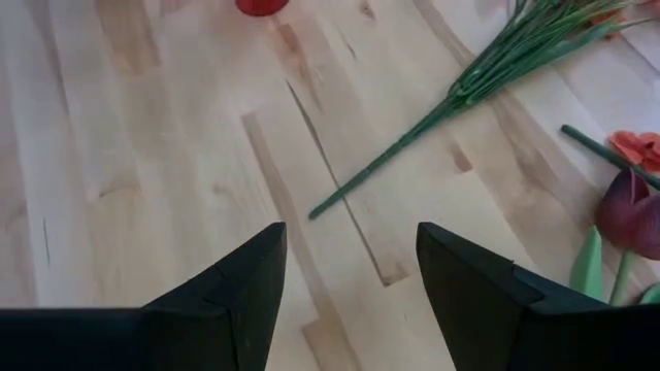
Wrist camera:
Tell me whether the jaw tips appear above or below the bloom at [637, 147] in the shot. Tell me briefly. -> In the shot, the jaw tips are below the bloom at [637, 147].
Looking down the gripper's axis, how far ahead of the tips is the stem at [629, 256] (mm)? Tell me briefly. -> I'd say 61 mm.
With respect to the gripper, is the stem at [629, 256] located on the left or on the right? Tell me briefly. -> My answer: right.
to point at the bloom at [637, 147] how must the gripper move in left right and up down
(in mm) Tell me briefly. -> About 181 mm right and 3 mm up.
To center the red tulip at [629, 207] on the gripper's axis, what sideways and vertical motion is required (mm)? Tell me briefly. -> The gripper should go 154 mm right and 21 mm down.
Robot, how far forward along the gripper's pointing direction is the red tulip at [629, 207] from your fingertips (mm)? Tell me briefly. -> Approx. 67 mm.
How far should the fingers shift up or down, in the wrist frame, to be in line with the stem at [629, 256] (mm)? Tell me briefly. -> Move 47 mm down.
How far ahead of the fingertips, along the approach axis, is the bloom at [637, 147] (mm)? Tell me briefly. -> It's 102 mm.
